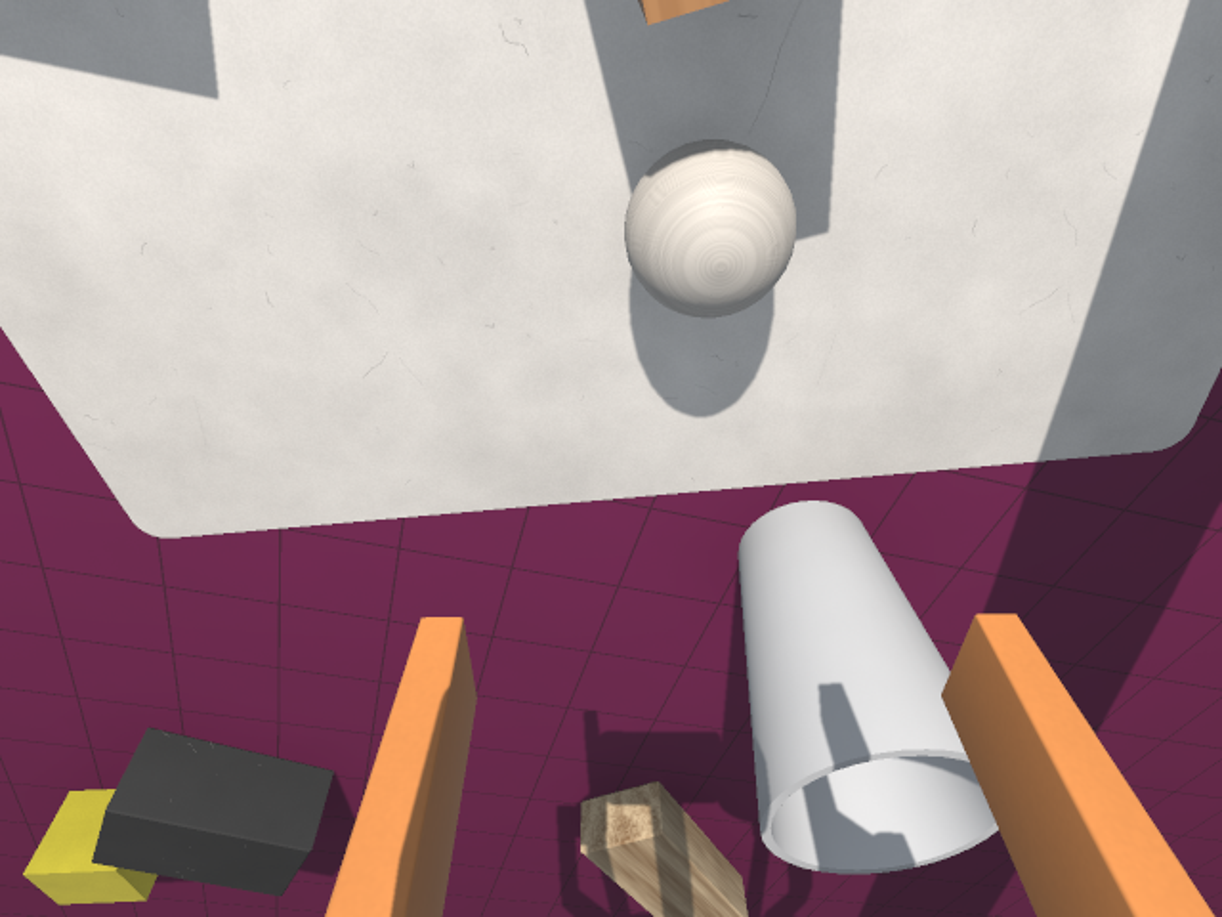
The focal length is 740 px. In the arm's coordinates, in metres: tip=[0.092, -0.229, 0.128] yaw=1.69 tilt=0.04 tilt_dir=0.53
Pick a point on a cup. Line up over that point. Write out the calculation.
Cup: at (848, 703)
Going straight down, the gripper lands at: (656, 300)
Offset right in the picture ≈ 0.051 m
Offset up in the picture ≈ -0.090 m
Picture right, in the arm's axes = (cos(yaw), sin(yaw)) = (cos(1.69), sin(1.69)) = (-0.119, 0.993)
Picture up, in the arm's axes = (-sin(yaw), cos(yaw)) = (-0.993, -0.119)
Move = offset right · picture right + offset up · picture up = 0.051 · (-0.119, 0.993) + (-0.090) · (-0.993, -0.119) = (0.083, 0.061) m
Goal = tip + move = (0.092, -0.229) + (0.083, 0.061) = (0.175, -0.168) m
Distance to move = √(0.083² + 0.061²) = 0.103 m
Lined up before moving (within 0.02 m)? 0.103 ≥ 0.02, so no
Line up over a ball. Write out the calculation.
Ball: at (711, 228)
Going straight down, the gripper lands at: (656, 300)
Offset right in the picture ≈ 0.011 m
Offset up in the picture ≈ 0.023 m
Picture right, in the arm's axes = (cos(yaw), sin(yaw)) = (cos(1.69), sin(1.69)) = (-0.119, 0.993)
Picture up, in the arm's axes = (-sin(yaw), cos(yaw)) = (-0.993, -0.119)
Move = offset right · picture right + offset up · picture up = 0.011 · (-0.119, 0.993) + 0.023 · (-0.993, -0.119) = (-0.024, 0.008) m
Goal = tip + move = (0.092, -0.229) + (-0.024, 0.008) = (0.068, -0.221) m
Distance to move = √((-0.024)² + 0.008²) = 0.025 m
Lined up before moving (within 0.02 m)? 0.025 ≥ 0.02, so no
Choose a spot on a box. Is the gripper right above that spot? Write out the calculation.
Box: at (212, 814)
Going straight down, the gripper lands at: (656, 300)
Offset right in the picture ≈ -0.193 m
Offset up in the picture ≈ -0.251 m
Picture right, in the arm's axes = (cos(yaw), sin(yaw)) = (cos(1.69), sin(1.69)) = (-0.119, 0.993)
Picture up, in the arm's axes = (-sin(yaw), cos(yaw)) = (-0.993, -0.119)
Move = offset right · picture right + offset up · picture up = -0.193 · (-0.119, 0.993) + (-0.251) · (-0.993, -0.119) = (0.272, -0.162) m
Goal = tip + move = (0.092, -0.229) + (0.272, -0.162) = (0.364, -0.391) m
Distance to move = √(0.272² + (-0.162)²) = 0.317 m
Lined up (within 0.02 m)? 0.317 ≥ 0.02, so no
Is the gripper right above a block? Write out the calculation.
Block: at (659, 854)
Going straight down, the gripper lands at: (656, 300)
Offset right in the picture ≈ 0.013 m
Offset up in the picture ≈ -0.314 m
Picture right, in the arm's axes = (cos(yaw), sin(yaw)) = (cos(1.69), sin(1.69)) = (-0.119, 0.993)
Picture up, in the arm's axes = (-sin(yaw), cos(yaw)) = (-0.993, -0.119)
Move = offset right · picture right + offset up · picture up = 0.013 · (-0.119, 0.993) + (-0.314) · (-0.993, -0.119) = (0.310, 0.050) m
Goal = tip + move = (0.092, -0.229) + (0.310, 0.050) = (0.402, -0.179) m
Distance to move = √(0.310² + 0.050²) = 0.314 m
Lined up (within 0.02 m)? 0.314 ≥ 0.02, so no
